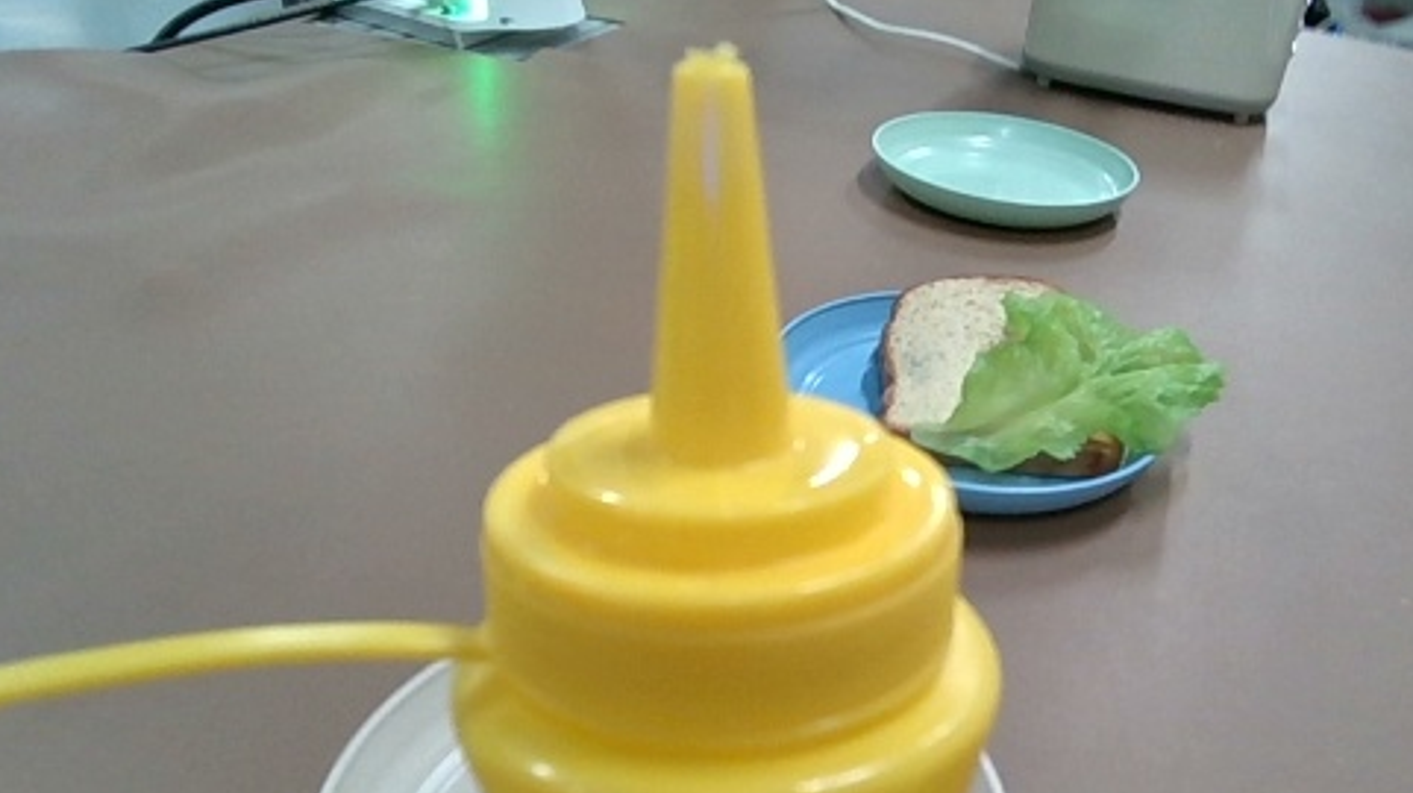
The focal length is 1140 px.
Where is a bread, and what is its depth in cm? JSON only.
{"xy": [944, 321], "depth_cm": 58.6}
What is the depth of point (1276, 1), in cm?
100.8
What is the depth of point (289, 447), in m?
0.491
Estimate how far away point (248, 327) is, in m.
0.570
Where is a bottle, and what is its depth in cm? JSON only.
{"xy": [724, 718], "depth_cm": 8.0}
